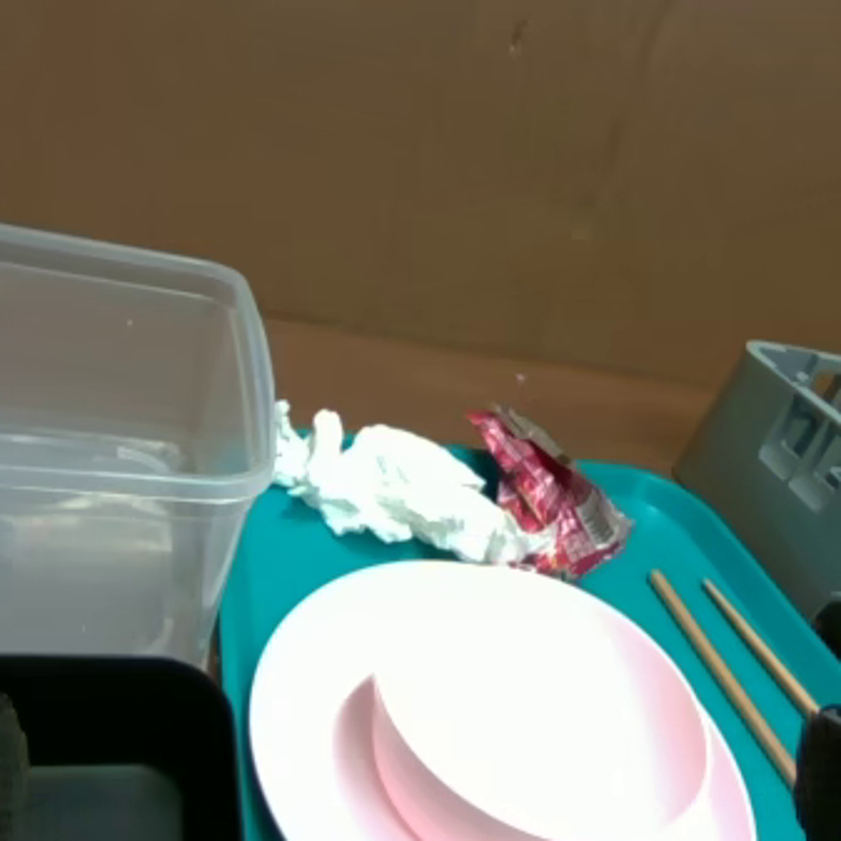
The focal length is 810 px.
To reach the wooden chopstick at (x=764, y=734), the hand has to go right.
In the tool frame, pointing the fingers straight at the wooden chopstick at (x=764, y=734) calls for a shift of 6.1 in to the right and 7.7 in down.
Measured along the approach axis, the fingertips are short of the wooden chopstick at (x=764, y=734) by 7.6 in.
